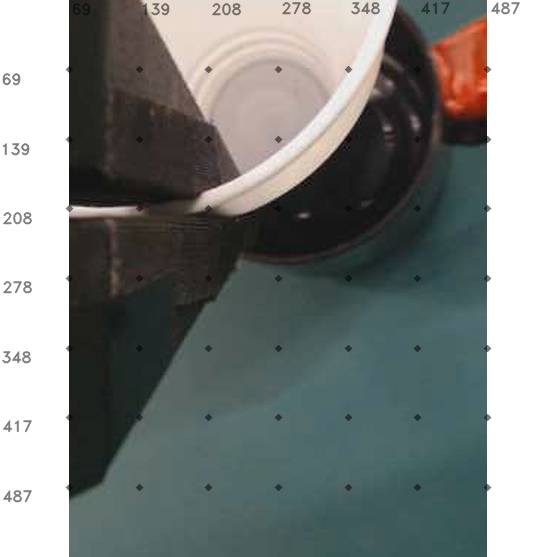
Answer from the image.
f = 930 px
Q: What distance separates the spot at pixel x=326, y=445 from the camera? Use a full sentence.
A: Seen from the camera, the spot at pixel x=326, y=445 lies at a depth of 28.0 centimetres.
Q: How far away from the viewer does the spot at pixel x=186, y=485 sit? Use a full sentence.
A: In this image, the depth of the spot at pixel x=186, y=485 is roughly 28.7 centimetres.
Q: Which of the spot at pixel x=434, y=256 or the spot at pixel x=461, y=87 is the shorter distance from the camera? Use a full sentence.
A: Looking at the spot at pixel x=434, y=256 and the spot at pixel x=461, y=87, what sits nearer the lens is the spot at pixel x=461, y=87.
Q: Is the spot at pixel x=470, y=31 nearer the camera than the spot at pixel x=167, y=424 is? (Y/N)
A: Y.
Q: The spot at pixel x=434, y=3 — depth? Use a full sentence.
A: In this image, the depth of the spot at pixel x=434, y=3 is roughly 28.2 centimetres.
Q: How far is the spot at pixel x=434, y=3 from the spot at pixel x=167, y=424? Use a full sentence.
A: The real-world distance between the spot at pixel x=434, y=3 and the spot at pixel x=167, y=424 is approximately 15.3 centimetres.
